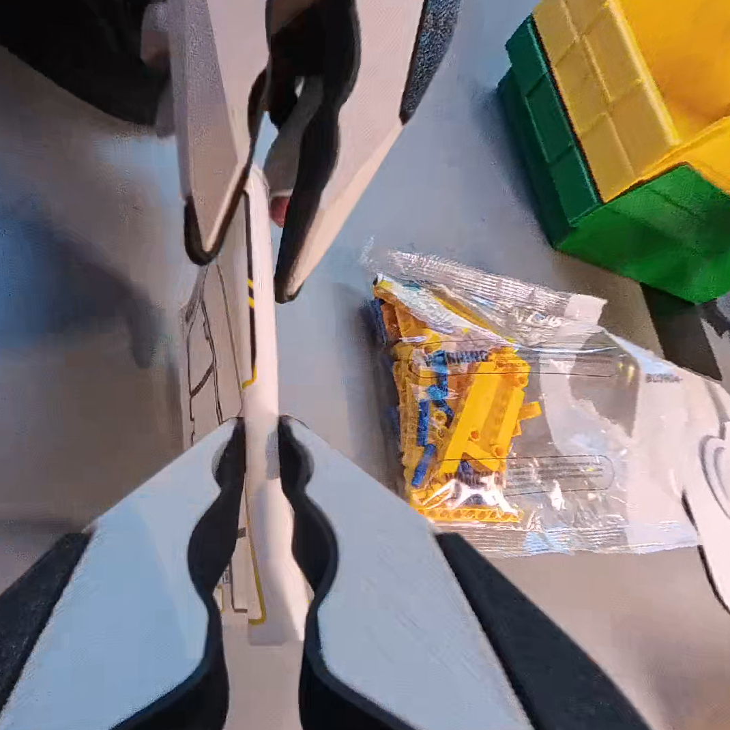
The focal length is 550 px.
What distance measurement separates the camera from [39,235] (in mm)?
226

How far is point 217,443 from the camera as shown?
11.6 cm

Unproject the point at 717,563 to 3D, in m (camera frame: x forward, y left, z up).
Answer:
(0.453, -0.268, -0.159)

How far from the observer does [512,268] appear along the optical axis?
47.3 cm

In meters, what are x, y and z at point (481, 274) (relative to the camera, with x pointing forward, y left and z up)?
(0.363, -0.065, 0.047)

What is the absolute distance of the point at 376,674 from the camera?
0.215 ft

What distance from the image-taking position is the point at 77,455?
189 mm

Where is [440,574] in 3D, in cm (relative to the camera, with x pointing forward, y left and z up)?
(8.5, -1.2, -3.4)

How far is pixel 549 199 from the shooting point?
0.535 meters

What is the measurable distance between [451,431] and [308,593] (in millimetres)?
174

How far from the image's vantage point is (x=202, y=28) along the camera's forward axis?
147 millimetres

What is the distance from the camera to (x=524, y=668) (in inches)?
2.75

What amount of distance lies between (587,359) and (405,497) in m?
0.130

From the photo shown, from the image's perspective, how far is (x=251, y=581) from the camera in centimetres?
11.9
